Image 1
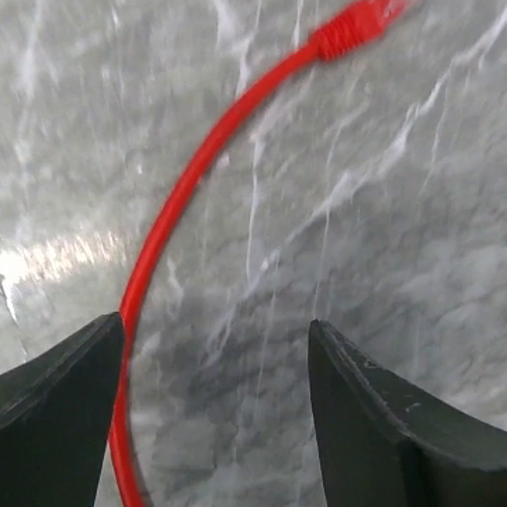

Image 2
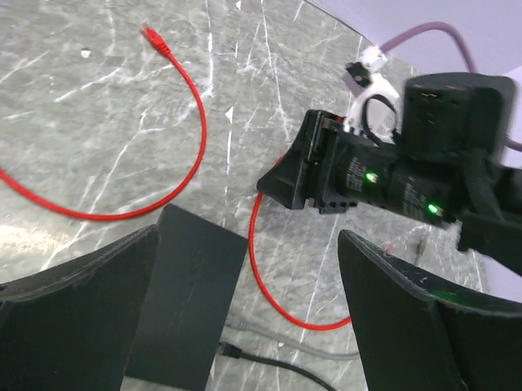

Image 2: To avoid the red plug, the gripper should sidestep right.
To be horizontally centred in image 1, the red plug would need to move left.
